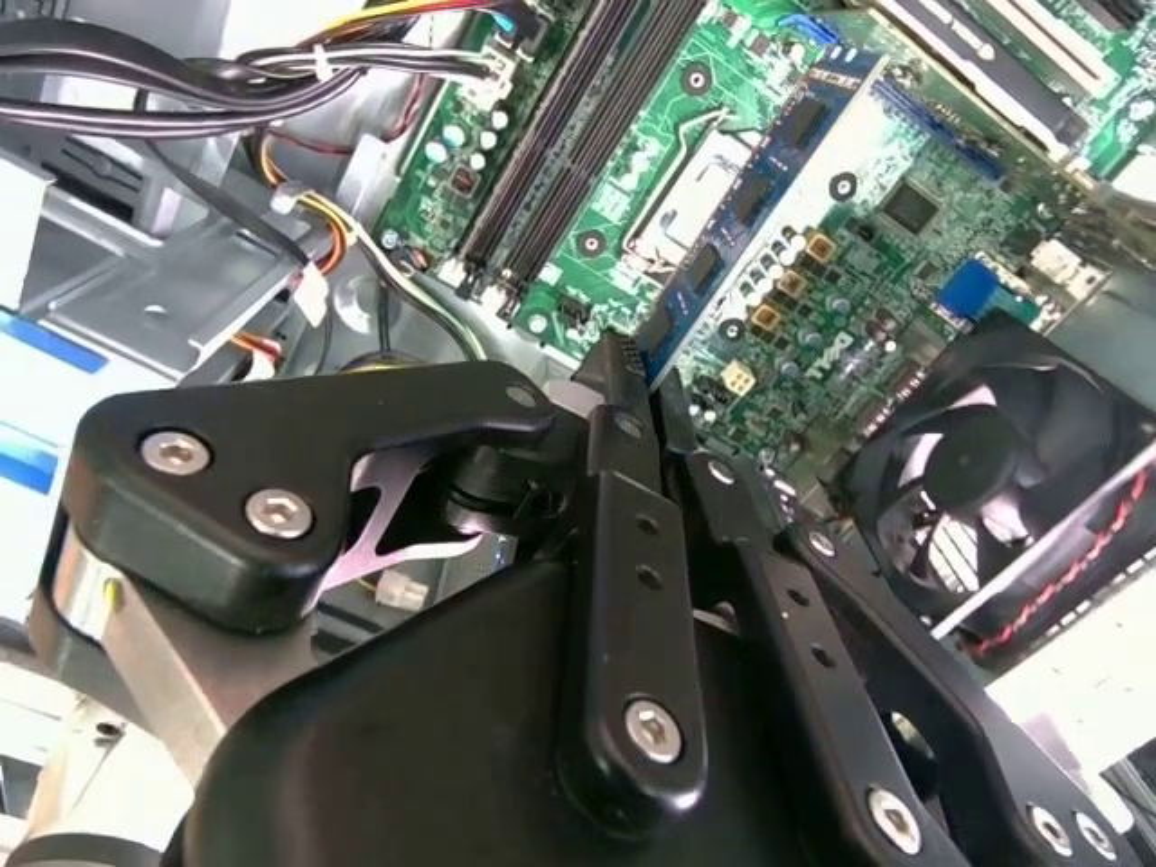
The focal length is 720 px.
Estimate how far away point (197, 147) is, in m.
0.237
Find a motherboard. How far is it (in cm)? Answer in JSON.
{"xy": [880, 161], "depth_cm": 28.6}
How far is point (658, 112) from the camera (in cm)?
27.7
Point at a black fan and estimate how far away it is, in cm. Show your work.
Location: (1008, 434)
Endpoints: (876, 555), (1079, 365)
Apparent span = sqrt((1079 - 876)**2 + (555 - 365)**2) = 278 px
True span ~ 9.2 cm
Distance = focal length * true span / apparent span = 720 * 9.2 / 278 = 23.8 cm
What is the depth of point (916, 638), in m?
0.104
